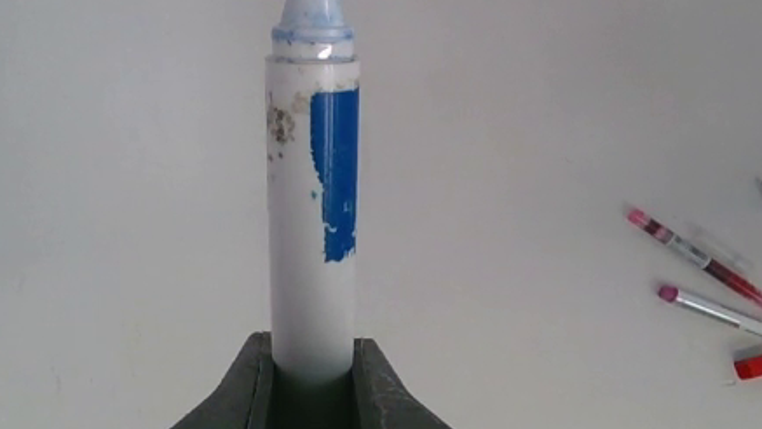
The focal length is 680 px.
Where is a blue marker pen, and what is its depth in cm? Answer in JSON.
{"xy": [312, 65], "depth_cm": 10.1}
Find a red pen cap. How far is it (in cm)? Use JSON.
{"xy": [755, 367], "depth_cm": 43.1}
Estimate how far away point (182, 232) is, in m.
0.407
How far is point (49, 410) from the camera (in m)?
0.369
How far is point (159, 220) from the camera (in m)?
0.407
